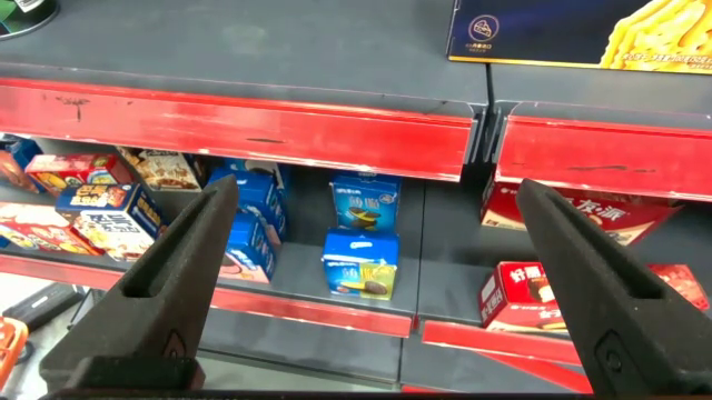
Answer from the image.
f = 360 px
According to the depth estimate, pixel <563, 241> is 10 cm from the camera.
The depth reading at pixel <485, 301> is 53 cm.
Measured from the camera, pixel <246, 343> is 79 cm away.
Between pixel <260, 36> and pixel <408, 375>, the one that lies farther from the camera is pixel <408, 375>.
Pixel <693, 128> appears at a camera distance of 20 cm.
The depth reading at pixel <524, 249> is 60 cm.
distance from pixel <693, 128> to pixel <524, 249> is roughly 43 cm
